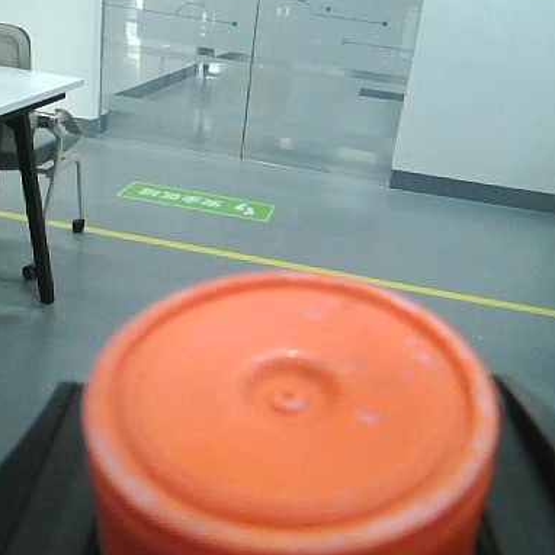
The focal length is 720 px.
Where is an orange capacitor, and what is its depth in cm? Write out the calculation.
Pixel: (289, 416)
Endpoints: (84, 437), (499, 437)
Size in pixels = 499 - 84 = 415 px
Actual size: about 4.3 cm
Depth = focal length * actual size / size in pixels = 720 * 4.3 / 415 = 7.5 cm
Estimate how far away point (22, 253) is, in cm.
271.3
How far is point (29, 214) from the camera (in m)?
2.167
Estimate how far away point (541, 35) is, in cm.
380.2
